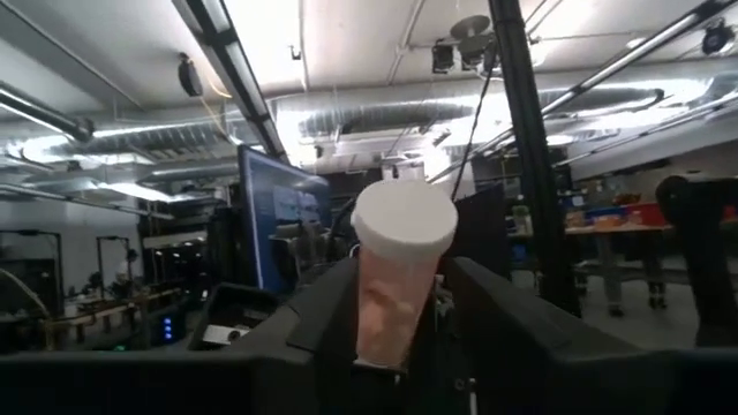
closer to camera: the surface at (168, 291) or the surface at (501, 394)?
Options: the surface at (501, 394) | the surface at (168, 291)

the surface at (501, 394)

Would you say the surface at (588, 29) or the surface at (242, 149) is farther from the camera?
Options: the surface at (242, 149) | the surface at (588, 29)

the surface at (588, 29)

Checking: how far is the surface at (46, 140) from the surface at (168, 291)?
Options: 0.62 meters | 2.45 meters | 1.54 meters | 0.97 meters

2.45 meters

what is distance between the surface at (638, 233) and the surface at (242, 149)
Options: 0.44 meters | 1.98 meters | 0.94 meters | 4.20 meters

4.20 meters

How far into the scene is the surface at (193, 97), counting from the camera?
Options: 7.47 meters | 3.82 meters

3.82 meters

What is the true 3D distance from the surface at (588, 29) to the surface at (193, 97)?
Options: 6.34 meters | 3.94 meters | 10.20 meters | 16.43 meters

3.94 meters

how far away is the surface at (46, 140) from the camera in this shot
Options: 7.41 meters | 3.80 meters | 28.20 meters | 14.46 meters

3.80 meters

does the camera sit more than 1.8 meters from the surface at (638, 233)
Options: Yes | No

Yes

